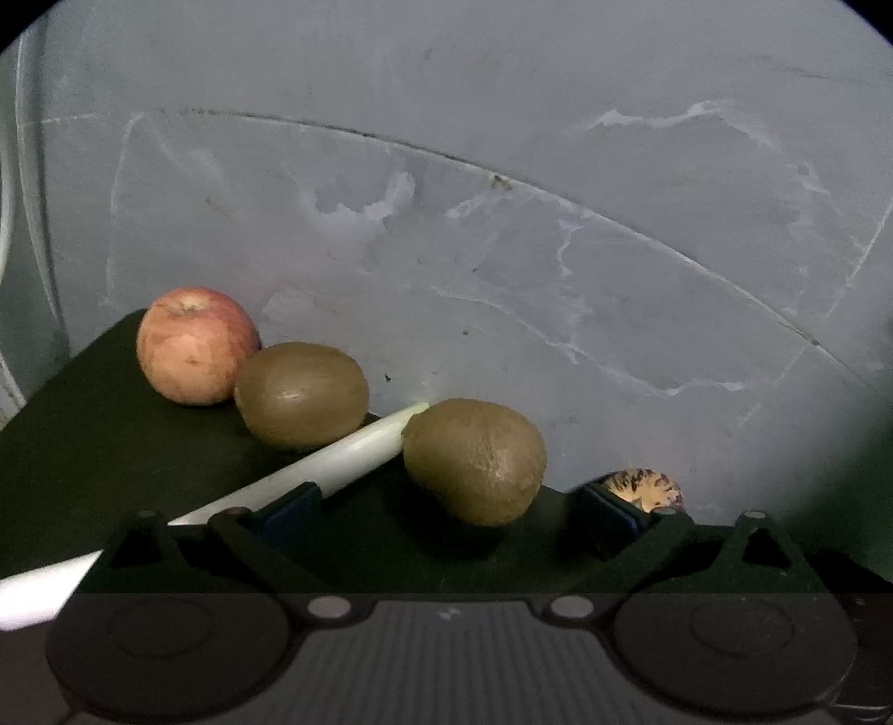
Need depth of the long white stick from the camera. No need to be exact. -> Close to 176 mm.
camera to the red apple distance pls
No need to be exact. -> Depth: 179 mm.
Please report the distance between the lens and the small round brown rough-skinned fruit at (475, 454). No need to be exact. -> 173 mm.
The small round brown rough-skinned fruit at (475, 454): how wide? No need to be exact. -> 66 mm or so.
